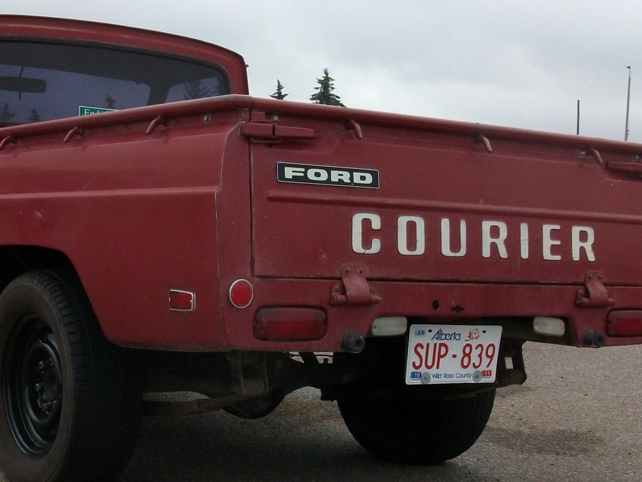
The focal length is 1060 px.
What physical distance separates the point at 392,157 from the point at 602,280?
1050mm

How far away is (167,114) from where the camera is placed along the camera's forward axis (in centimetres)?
341

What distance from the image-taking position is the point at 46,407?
4.03 meters

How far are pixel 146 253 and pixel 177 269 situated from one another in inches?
6.4

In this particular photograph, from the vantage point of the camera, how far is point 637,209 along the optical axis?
4176mm

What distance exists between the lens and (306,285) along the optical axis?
3.30 m

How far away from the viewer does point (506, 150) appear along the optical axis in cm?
385

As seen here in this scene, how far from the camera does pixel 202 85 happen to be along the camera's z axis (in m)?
5.77

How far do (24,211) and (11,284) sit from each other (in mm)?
318

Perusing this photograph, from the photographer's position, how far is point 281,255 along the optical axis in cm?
326

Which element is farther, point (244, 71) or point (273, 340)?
point (244, 71)

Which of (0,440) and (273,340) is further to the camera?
(0,440)

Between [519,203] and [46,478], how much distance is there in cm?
197

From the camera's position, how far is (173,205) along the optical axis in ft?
10.8

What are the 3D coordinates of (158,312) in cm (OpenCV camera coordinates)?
(-51, 23, 336)

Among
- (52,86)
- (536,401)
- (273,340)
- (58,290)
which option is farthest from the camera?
(536,401)

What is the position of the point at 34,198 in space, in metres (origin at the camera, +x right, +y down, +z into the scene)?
(-1.06, -0.16, 3.88)

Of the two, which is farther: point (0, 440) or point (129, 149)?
point (0, 440)

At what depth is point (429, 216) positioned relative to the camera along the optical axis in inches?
142

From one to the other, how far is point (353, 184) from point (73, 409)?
4.12 feet

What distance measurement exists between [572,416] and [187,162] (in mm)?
3413

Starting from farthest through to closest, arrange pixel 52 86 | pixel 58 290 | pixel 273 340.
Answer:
pixel 52 86
pixel 58 290
pixel 273 340

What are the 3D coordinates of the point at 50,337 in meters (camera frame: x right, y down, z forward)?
(-1.01, 0.36, 3.96)
